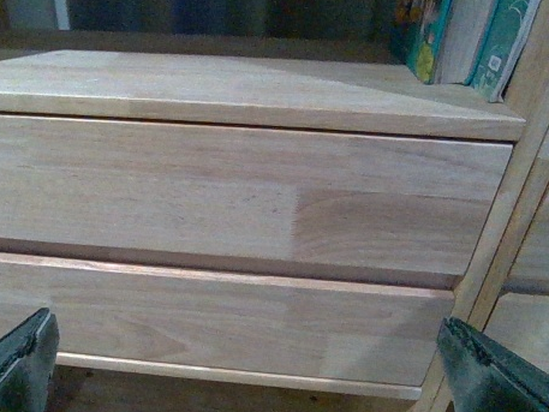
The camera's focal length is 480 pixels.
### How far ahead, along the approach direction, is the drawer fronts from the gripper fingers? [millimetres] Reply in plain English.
Roughly 304 millimeters ahead of the tips.

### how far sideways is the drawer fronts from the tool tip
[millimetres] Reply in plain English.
Something like 27 millimeters to the left.

